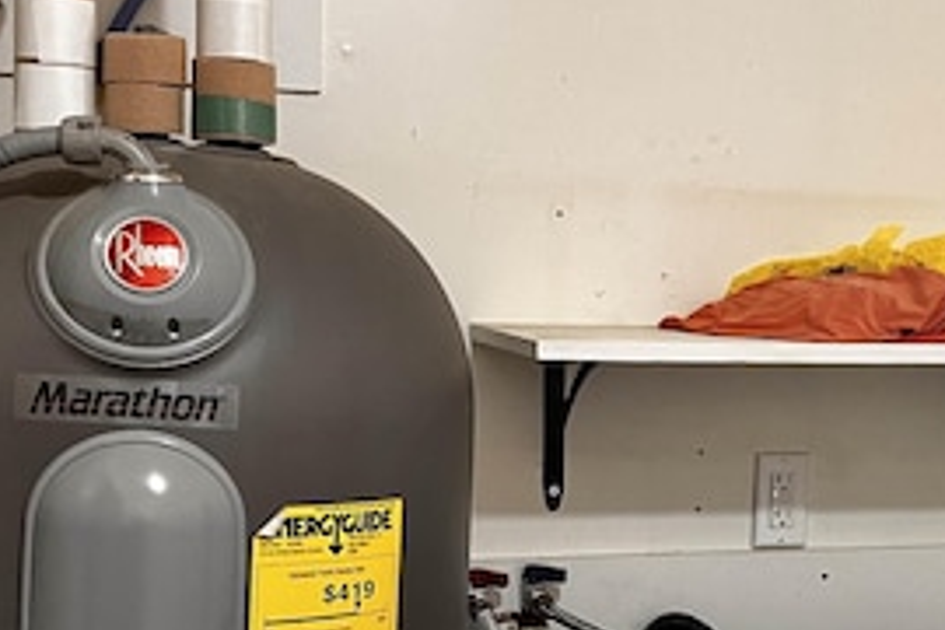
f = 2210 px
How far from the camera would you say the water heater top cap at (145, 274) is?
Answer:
1695 millimeters
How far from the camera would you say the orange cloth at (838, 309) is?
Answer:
2343 millimeters
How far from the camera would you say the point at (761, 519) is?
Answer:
2635 millimeters
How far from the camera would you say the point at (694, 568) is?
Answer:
2614 millimeters
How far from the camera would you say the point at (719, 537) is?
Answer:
2623 millimeters
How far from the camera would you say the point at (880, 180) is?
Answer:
2615 millimeters
